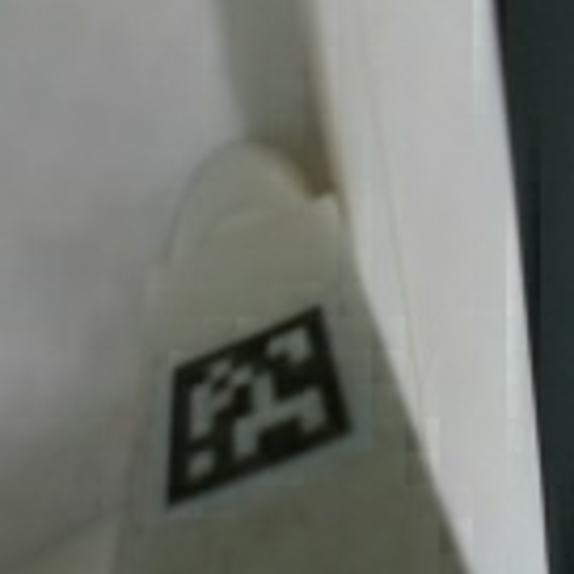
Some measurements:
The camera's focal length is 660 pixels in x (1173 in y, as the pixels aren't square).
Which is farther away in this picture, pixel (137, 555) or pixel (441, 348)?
Between pixel (137, 555) and pixel (441, 348), the one lying at greater depth is pixel (441, 348).
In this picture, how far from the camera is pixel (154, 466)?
Relative to the camera, pixel (154, 466) sits at a depth of 0.077m.
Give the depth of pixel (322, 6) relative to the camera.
The depth at pixel (322, 6) is 0.106m.
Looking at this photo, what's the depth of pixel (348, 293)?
From the viewpoint of this photo, pixel (348, 293) is 0.091m away.
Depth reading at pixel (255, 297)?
The camera's distance to pixel (255, 297) comes out to 0.096m.
